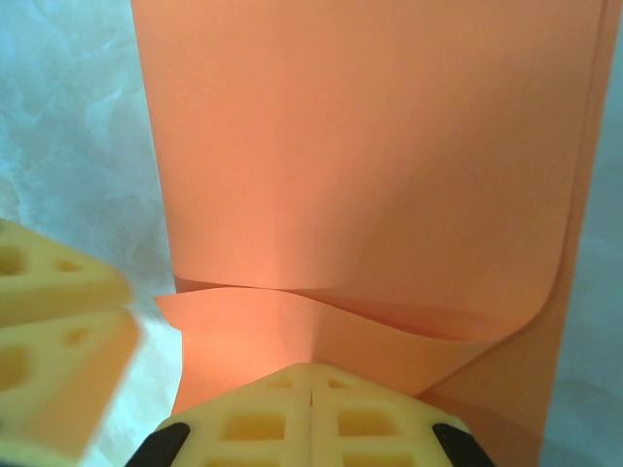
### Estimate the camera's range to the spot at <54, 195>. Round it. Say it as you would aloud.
fourteen centimetres

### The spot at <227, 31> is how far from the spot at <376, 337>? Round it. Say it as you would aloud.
seven centimetres

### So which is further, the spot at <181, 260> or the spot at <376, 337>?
the spot at <181, 260>

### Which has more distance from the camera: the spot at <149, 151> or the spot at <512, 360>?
the spot at <149, 151>

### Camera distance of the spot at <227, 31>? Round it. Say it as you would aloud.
eight centimetres

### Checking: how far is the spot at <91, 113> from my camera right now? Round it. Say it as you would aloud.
eleven centimetres

